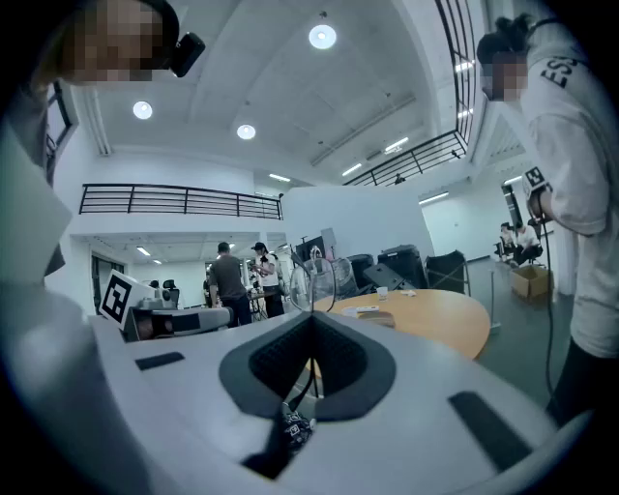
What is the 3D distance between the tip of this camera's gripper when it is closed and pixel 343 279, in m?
1.719

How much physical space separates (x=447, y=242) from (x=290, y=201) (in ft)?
16.944

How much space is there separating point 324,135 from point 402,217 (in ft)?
16.788

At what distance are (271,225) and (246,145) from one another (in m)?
3.404

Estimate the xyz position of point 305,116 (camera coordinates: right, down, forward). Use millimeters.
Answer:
(-231, -4591, 4342)

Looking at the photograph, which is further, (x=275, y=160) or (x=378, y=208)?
(x=275, y=160)

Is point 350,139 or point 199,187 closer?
point 199,187

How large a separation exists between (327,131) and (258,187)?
382.3 centimetres

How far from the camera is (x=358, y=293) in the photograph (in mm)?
1470

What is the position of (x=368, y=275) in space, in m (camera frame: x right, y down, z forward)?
(0.541, 0.307, 1.304)

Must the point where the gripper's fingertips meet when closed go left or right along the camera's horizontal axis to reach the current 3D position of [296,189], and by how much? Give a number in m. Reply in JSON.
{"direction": "left", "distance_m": 0.477}

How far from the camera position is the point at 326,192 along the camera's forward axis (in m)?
3.629

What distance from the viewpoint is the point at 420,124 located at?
419.5 cm

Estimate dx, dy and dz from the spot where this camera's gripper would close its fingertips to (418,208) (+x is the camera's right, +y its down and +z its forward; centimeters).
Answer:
(191.1, -66.2, 212.7)

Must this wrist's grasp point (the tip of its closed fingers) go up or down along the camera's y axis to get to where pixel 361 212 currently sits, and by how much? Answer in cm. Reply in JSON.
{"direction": "up", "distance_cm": 68.9}

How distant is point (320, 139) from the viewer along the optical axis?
5.527 meters

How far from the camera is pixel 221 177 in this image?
424.2 cm

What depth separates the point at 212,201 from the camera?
12.640 feet

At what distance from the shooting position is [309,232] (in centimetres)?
399.5

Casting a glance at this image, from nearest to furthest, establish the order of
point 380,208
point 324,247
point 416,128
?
point 380,208
point 324,247
point 416,128

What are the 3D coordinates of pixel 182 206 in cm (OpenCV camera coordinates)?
(-358.3, -100.2, 321.3)

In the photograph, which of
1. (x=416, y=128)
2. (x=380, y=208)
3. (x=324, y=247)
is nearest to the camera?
(x=380, y=208)

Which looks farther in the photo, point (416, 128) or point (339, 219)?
point (416, 128)

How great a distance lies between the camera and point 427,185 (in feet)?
10.600

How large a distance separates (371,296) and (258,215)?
4.707 meters

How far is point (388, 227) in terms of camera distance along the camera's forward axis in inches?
100.89

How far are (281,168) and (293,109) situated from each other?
242.7cm
